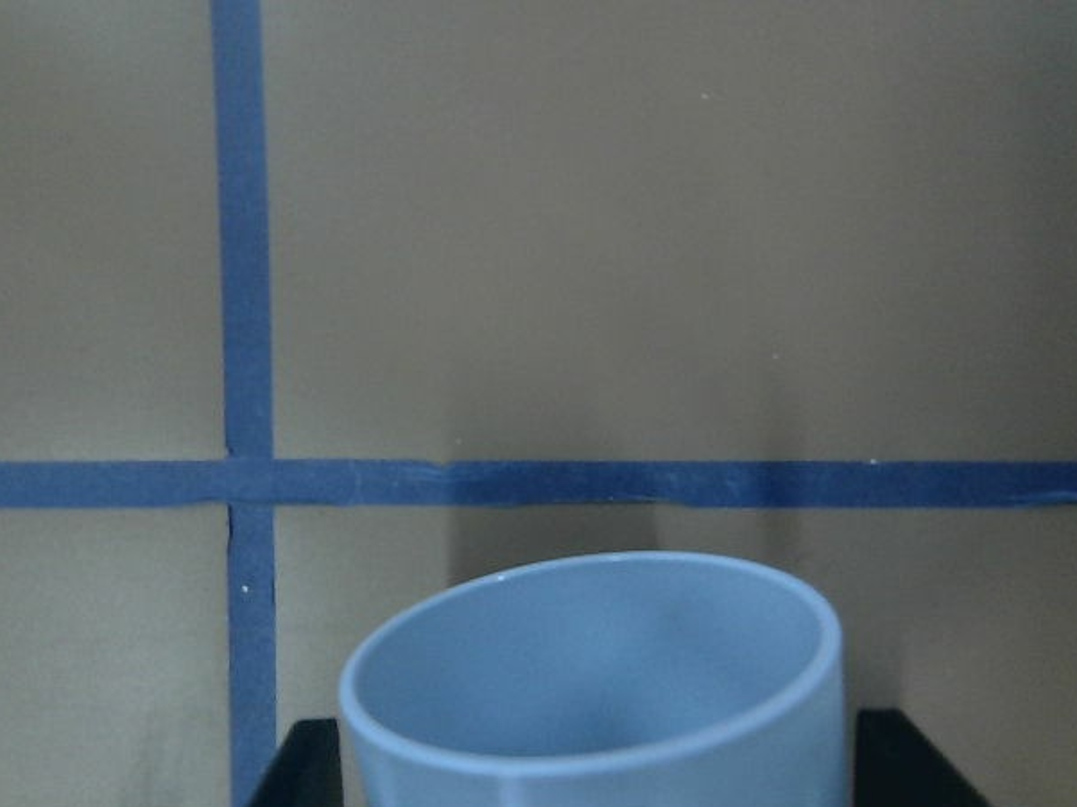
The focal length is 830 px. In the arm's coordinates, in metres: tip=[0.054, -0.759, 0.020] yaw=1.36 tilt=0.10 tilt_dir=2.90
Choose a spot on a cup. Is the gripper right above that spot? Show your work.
Cup: at (594, 707)
Where the gripper would land: (592, 732)
Gap right in the picture ≈ 0.001 m
Gap up in the picture ≈ 0.003 m
Picture right, in the arm's axes = (cos(yaw), sin(yaw)) = (cos(1.36), sin(1.36)) = (0.209, 0.978)
Picture up, in the arm's axes = (-sin(yaw), cos(yaw)) = (-0.978, 0.209)
Move = gap right × picture right + gap up × picture up = 0.001 × (0.209, 0.978) + 0.003 × (-0.978, 0.209) = (-0.003, 0.002) m
Target = tip + move = (0.054, -0.759) + (-0.003, 0.002) = (0.051, -0.757) m
Length of the move = √((-0.003)² + 0.002²) = 0.004 m
Lined up (within 0.02 m)? 0.004 < 0.02, so yes
